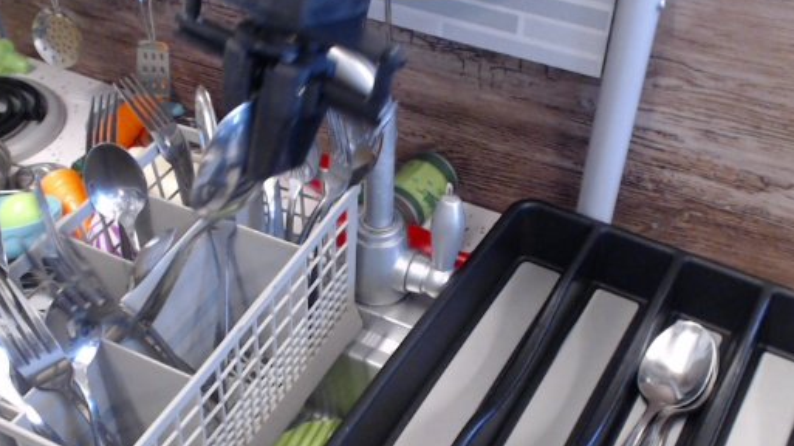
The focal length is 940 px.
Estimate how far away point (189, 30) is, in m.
0.38
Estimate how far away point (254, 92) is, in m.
0.37
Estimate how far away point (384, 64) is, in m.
0.34
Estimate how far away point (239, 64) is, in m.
0.36
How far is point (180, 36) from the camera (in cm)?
38.1
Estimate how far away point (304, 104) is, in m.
0.36
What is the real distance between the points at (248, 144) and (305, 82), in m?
0.04
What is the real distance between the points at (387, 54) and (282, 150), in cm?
5.8
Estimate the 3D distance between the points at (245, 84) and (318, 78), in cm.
3.0
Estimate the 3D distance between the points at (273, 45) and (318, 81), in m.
0.03
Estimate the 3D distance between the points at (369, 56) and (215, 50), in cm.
7.3
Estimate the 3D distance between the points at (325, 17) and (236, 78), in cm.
4.1
